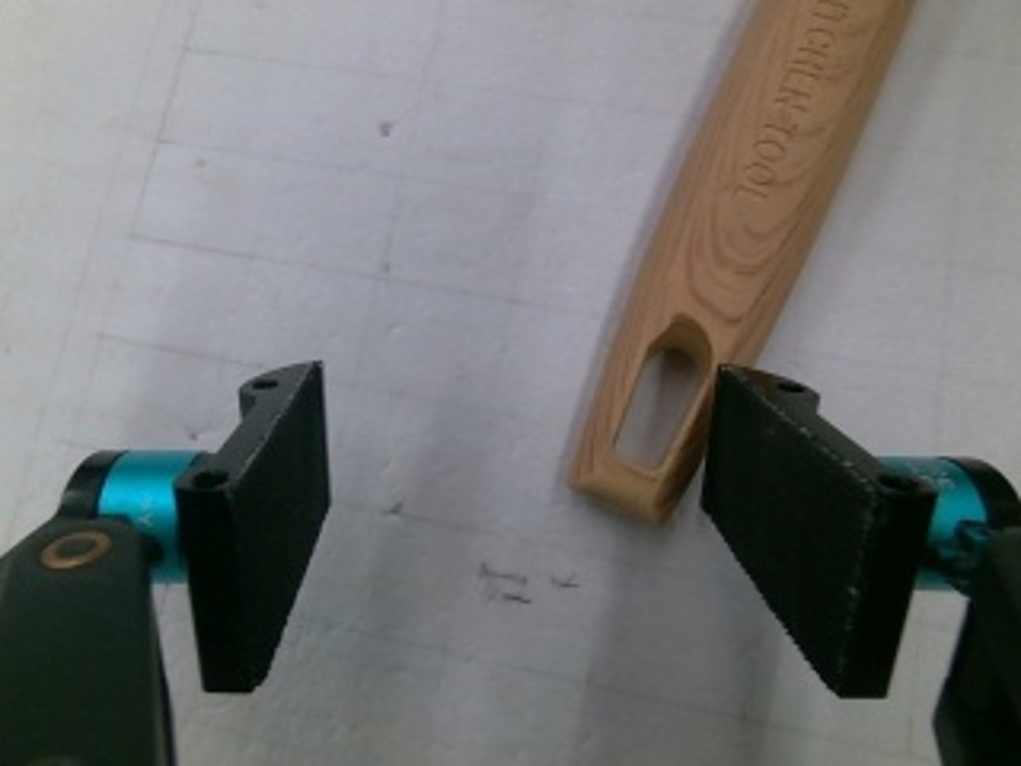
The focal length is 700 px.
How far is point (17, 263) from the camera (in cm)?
12.7
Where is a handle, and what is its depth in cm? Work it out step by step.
Location: (770, 151)
Edges: (666, 211), (798, 269)
Apparent size = √((798 - 666)² + (269 - 211)²) = 144 px
Real size ≈ 2.2 cm
Depth = focal length · real size / apparent size = 700 · 2.2 / 144 = 10.7 cm
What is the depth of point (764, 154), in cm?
10.6
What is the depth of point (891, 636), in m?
0.065
